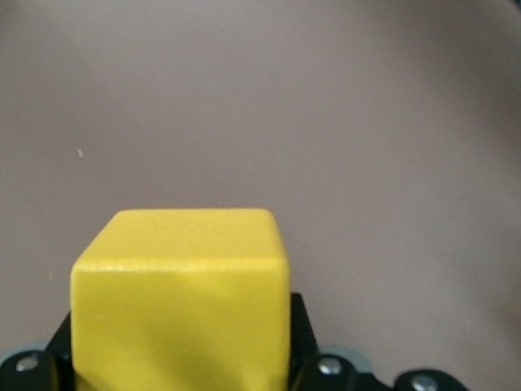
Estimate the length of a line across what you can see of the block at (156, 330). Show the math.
Physical size ≈ 5.0 cm
Opposite edges: (72, 330), (288, 330)
Size in the image = 288 - 72 = 216 px
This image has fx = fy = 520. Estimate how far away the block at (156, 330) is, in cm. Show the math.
Depth = focal length · physical size / size in the image = 520 · 5.0 / 216 = 12.0 cm
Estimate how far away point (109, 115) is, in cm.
58.4
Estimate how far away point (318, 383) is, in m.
0.108
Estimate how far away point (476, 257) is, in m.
0.572
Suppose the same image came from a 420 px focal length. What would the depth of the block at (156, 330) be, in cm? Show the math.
Depth = focal length · physical size / size in the image = 420 · 5.0 / 216 = 9.7 cm
